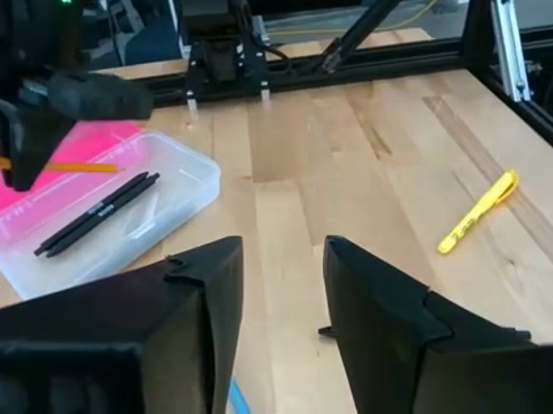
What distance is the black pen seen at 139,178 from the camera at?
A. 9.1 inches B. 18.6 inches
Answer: B.
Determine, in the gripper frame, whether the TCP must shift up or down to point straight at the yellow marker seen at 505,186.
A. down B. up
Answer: A.
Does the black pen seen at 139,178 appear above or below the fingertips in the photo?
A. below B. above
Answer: B.
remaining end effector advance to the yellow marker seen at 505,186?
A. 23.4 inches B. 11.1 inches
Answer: B.
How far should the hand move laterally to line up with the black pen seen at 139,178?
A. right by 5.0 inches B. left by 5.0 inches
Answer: B.
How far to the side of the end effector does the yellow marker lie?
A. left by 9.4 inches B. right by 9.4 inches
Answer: B.
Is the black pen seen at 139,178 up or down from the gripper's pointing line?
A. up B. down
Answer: B.
